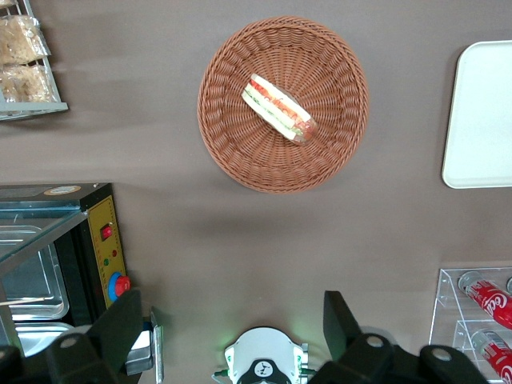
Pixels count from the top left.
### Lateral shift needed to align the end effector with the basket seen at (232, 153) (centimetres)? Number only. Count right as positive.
-3.4

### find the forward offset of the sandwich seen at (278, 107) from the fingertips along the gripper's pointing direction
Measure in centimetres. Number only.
35.3

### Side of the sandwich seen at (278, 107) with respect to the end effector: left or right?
right

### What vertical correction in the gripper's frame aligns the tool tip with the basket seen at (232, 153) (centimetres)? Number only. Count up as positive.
6.2

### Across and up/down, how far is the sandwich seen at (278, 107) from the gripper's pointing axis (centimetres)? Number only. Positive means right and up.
4.5, 13.6

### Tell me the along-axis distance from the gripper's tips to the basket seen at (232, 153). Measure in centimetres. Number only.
44.1

